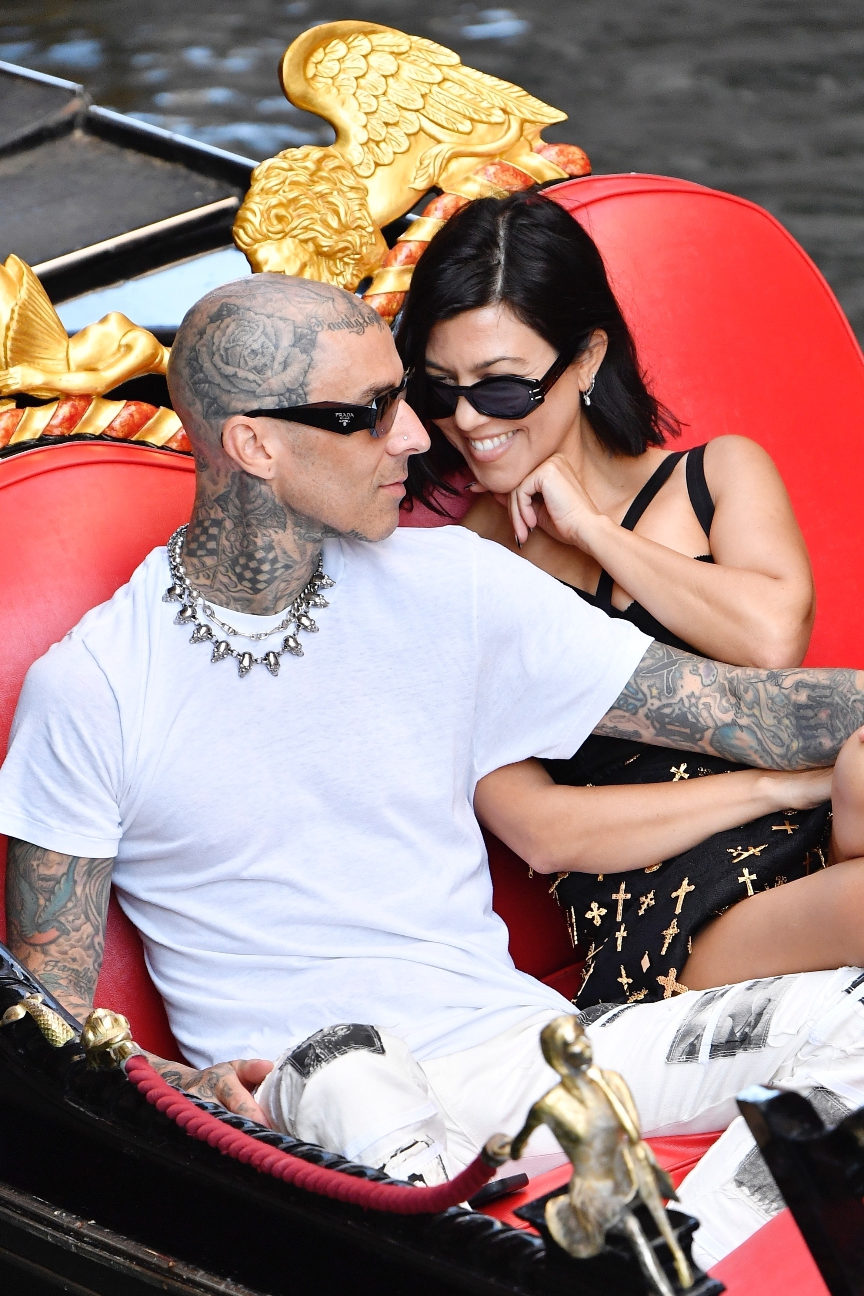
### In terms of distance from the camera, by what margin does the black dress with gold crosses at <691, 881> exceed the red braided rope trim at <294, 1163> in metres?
0.45

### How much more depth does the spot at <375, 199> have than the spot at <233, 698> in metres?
0.46

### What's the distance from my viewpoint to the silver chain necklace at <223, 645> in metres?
1.95

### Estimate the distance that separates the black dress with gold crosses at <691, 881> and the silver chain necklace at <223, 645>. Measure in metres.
0.47

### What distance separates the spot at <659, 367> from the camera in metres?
2.39

